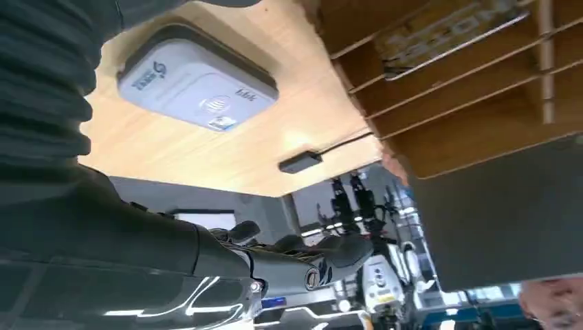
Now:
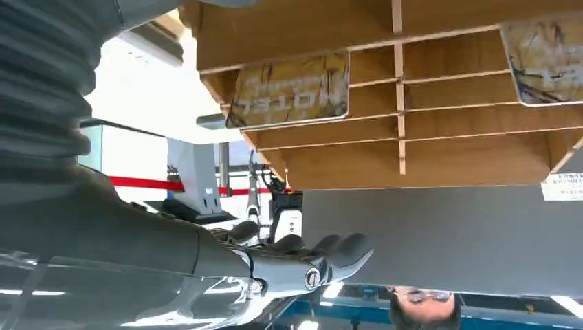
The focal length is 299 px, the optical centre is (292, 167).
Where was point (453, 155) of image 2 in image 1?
out of view
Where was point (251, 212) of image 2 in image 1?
hidden
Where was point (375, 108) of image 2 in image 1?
[511, 44]
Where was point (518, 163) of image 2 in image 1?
out of view
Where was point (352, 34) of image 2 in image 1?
out of view
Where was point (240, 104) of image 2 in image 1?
[391, 59]
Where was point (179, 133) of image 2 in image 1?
[261, 186]
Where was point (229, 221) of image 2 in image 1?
hidden
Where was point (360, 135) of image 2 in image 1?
[494, 87]
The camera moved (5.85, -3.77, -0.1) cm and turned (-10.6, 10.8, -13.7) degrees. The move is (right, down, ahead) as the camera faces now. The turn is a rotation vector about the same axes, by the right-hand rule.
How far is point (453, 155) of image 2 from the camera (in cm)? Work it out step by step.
Match in image 1: out of view, so can't triangulate
Estimated depth ≈ 22.7 cm
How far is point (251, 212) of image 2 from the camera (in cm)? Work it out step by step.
Match in image 1: hidden, so can't triangulate
Estimated depth ≈ 233.9 cm
